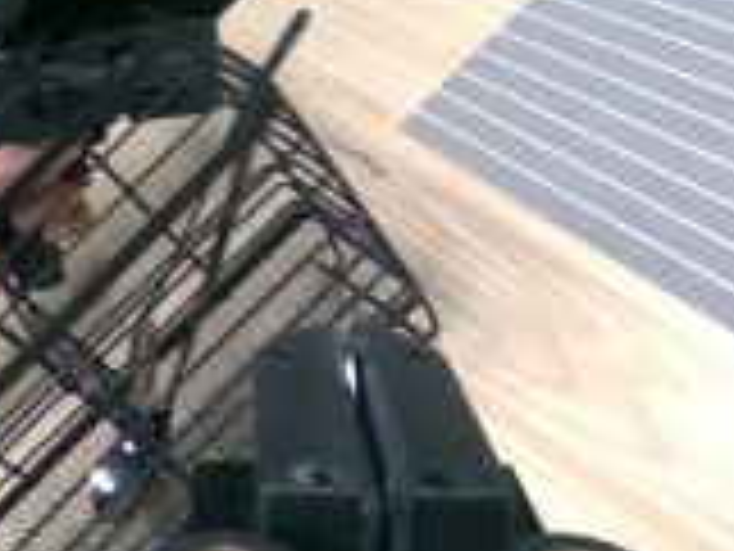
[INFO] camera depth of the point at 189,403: 40.8 centimeters
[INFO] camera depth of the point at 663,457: 30.9 centimeters
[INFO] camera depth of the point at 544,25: 44.8 centimeters
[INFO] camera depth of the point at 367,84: 48.4 centimeters
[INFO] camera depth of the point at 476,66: 45.3 centimeters
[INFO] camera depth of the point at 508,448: 33.4 centimeters
